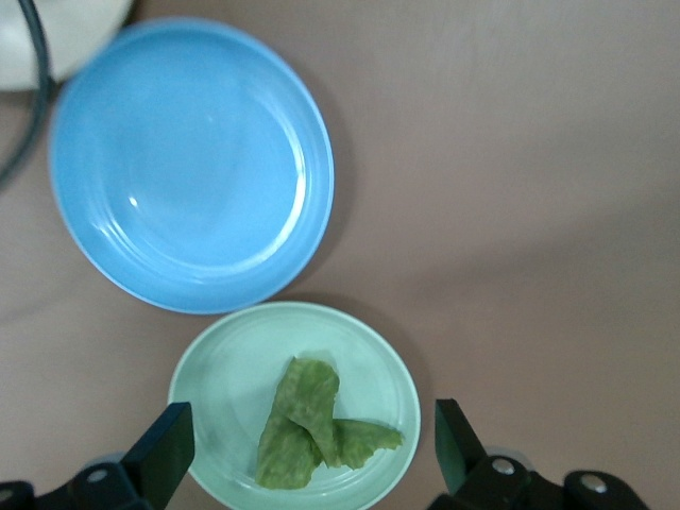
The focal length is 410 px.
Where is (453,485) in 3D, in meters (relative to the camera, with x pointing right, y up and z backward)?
(0.033, -0.068, -0.122)

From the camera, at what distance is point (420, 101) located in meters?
0.280

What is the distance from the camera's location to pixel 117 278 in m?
0.287

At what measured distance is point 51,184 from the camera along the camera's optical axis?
0.983 ft

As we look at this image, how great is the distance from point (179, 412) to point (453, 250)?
0.723ft

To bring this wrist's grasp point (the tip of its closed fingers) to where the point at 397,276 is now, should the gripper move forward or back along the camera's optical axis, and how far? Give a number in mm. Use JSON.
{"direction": "forward", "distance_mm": 143}

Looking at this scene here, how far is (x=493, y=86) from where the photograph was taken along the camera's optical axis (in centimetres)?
27.7

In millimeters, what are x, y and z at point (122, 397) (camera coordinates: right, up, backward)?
(-181, -116, -336)

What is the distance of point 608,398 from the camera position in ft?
1.050

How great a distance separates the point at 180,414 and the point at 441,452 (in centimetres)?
8.9

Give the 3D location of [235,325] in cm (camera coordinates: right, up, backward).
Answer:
(-7.8, -5.0, -29.9)

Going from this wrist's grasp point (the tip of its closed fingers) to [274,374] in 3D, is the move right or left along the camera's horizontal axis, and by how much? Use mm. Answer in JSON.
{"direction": "left", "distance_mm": 42}

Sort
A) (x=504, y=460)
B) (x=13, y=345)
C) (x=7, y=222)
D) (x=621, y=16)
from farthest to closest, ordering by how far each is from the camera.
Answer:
(x=13, y=345) → (x=7, y=222) → (x=621, y=16) → (x=504, y=460)

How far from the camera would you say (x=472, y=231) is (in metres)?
0.298

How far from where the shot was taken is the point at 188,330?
1.054 ft

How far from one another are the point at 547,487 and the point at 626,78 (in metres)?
0.284

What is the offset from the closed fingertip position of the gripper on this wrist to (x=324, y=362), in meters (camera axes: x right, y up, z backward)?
(-0.003, -0.020, -0.145)

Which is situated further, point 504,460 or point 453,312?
point 453,312

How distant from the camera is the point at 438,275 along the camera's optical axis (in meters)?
0.306

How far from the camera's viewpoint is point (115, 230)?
0.958 feet

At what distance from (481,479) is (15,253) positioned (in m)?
0.360

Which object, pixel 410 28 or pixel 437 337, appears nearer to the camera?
pixel 410 28

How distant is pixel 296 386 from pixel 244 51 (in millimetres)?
231

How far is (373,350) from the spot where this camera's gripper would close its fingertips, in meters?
0.146

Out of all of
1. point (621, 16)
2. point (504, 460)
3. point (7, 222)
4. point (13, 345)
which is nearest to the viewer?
point (504, 460)

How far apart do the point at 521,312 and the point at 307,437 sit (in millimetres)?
187
